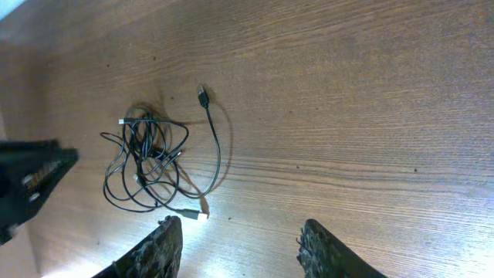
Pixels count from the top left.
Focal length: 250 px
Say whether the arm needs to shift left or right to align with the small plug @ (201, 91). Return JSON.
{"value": "left"}
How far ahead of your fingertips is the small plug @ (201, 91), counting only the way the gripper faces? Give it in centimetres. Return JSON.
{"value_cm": 29.6}
